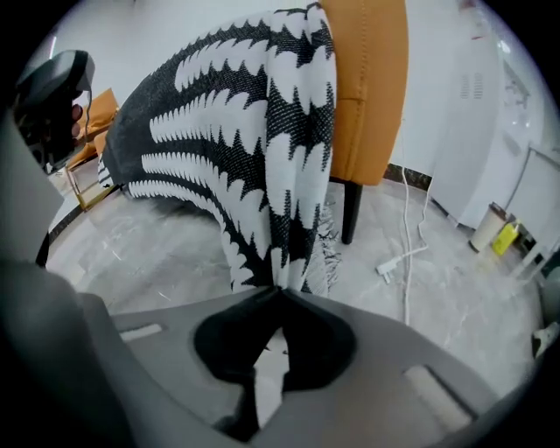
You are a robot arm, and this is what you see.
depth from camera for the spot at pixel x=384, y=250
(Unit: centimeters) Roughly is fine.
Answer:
26 cm
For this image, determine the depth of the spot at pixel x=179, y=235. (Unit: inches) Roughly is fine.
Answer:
11 in
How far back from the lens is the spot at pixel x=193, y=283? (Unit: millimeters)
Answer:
189 mm
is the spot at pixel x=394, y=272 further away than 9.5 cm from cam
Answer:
yes
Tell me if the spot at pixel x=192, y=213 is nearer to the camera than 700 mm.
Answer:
yes
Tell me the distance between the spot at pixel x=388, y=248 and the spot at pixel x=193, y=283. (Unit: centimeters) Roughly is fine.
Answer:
41 cm
